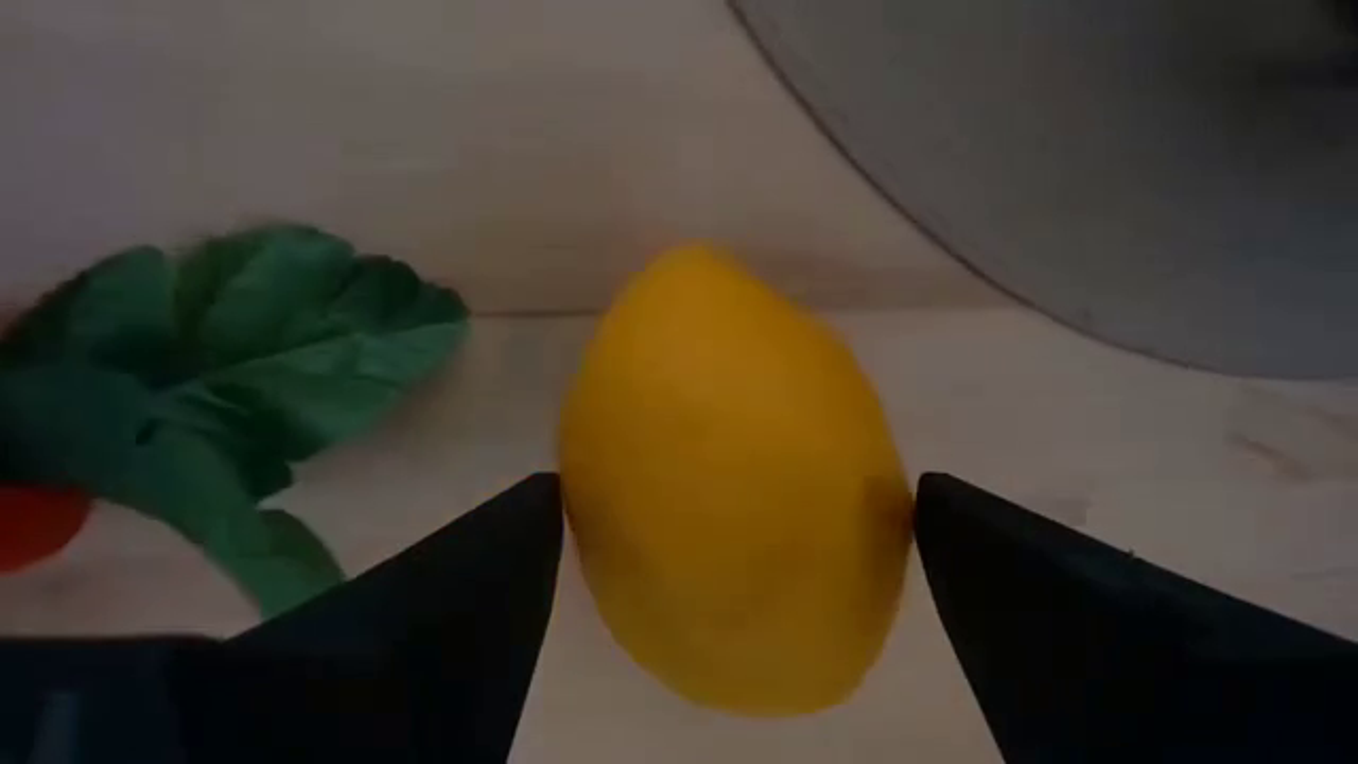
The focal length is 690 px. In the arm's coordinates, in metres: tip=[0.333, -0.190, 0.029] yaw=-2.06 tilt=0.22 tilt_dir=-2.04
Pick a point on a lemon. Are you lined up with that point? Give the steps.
Lemon: pixel (730, 504)
Spot straight below the gripper: (747, 507)
Error right in the picture ≈ -0.005 m
Error up in the picture ≈ 0.005 m
Picture right, in the arm's axes = (cos(yaw), sin(yaw)) = (cos(-2.06), sin(-2.06)) = (-0.470, -0.883)
Picture up, in the arm's axes = (-sin(yaw), cos(yaw)) = (0.883, -0.470)
Move = error right * picture right + error up * picture up = -0.005 * (-0.470, -0.883) + 0.005 * (0.883, -0.470) = (0.007, 0.002) m
Goal = tip + move = (0.333, -0.190) + (0.007, 0.002) = (0.340, -0.188) m
Length of the move = sqrt(0.007^2 + 0.002^2) = 0.007 m
Lined up (within 0.02 m)? 0.007 < 0.02, so yes
